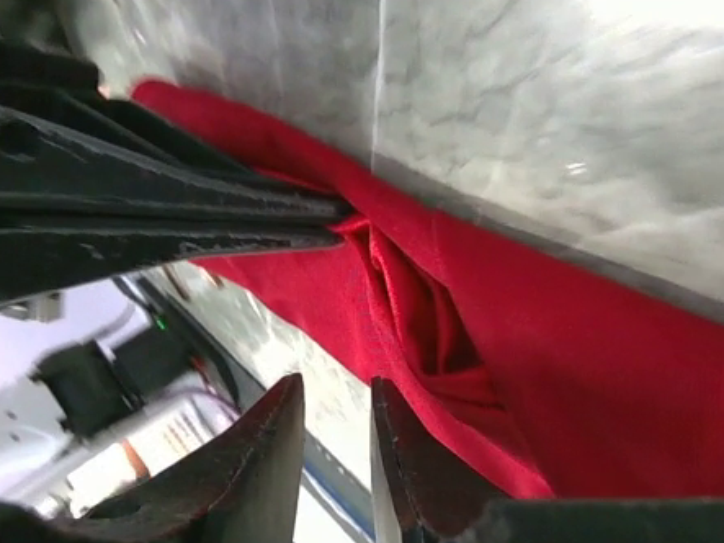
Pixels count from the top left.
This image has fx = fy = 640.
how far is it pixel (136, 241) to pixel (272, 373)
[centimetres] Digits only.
26.8
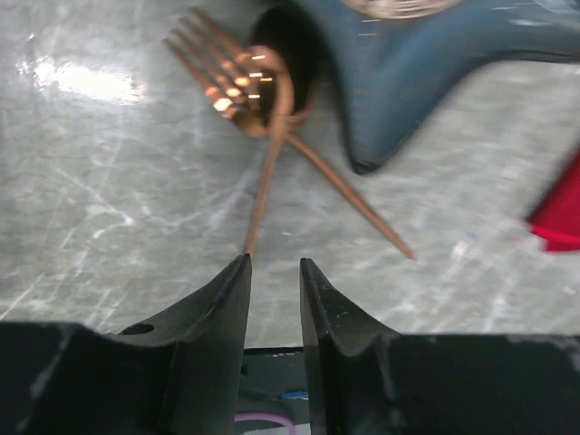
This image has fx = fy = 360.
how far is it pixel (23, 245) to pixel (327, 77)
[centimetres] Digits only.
18.6
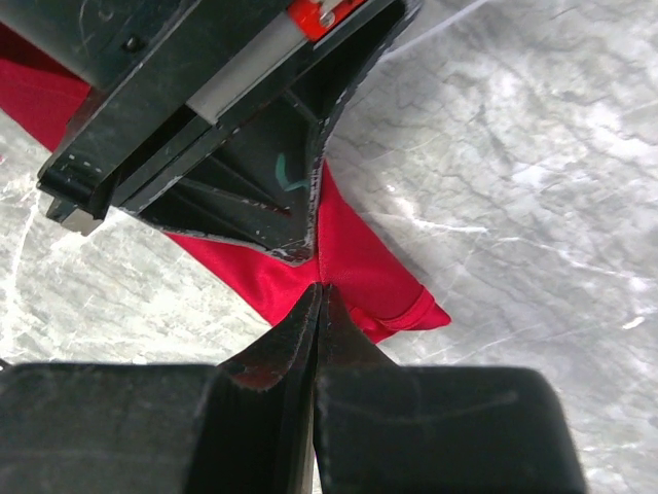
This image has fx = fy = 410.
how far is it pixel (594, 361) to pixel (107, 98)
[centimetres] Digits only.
22.4
